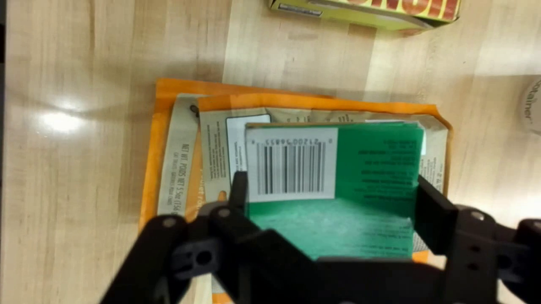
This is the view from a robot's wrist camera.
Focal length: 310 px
(1) Under 20 centimetres from the camera, the white barcode label near 291,164?
Solution: Yes
(2) Need depth of the spot at 133,107 from the camera. Round it. Say it as you would aloud.
Solution: Twenty-seven centimetres
(3) What distance is the spot at 329,45 from the camera at? Round it. Say it as you would aloud.
Solution: Twenty-nine centimetres
(4) From where this photo was taken, how far away is the spot at 296,88? Round it. Say it as you would aloud.
Solution: Twenty-nine centimetres
(5) The spot at 267,66 and the white barcode label near 291,164: distance? Round it. Say it as you would aloud.
Solution: Sixteen centimetres
(6) I want to know how far the spot at 107,185 is from the camera. Round it. Say it as you would aloud.
Solution: Twenty-eight centimetres
(7) Checking: how far is the spot at 481,245 from my camera right now? Round it. Say it as you would aloud.
Solution: Nine centimetres
